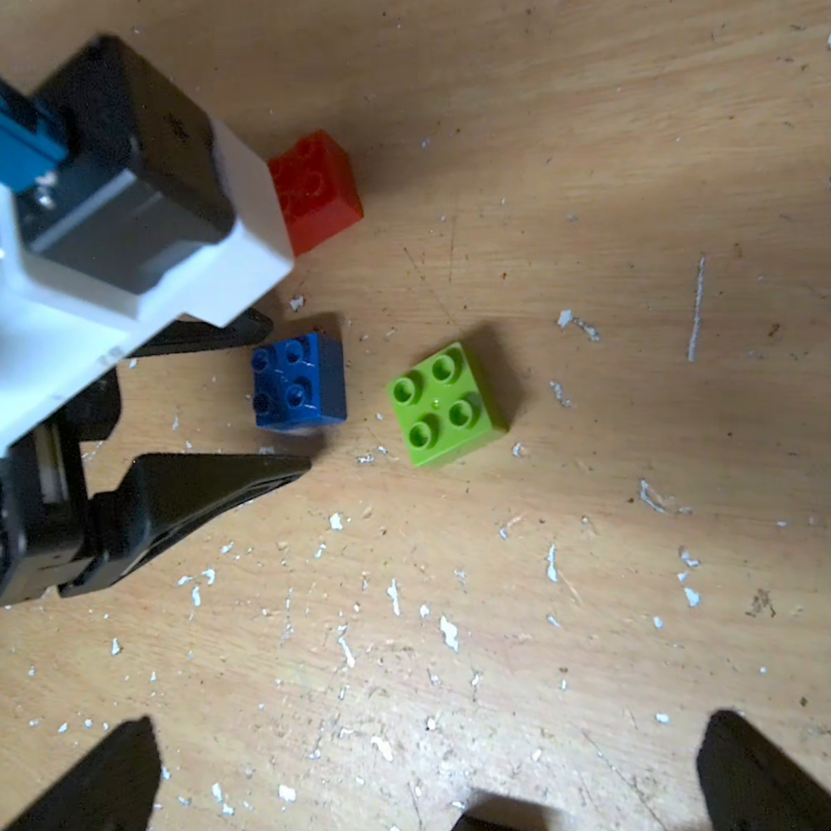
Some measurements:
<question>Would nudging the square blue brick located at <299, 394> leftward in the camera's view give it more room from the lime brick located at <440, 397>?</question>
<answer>Yes.</answer>
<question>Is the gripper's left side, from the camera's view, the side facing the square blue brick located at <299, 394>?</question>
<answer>Yes.</answer>
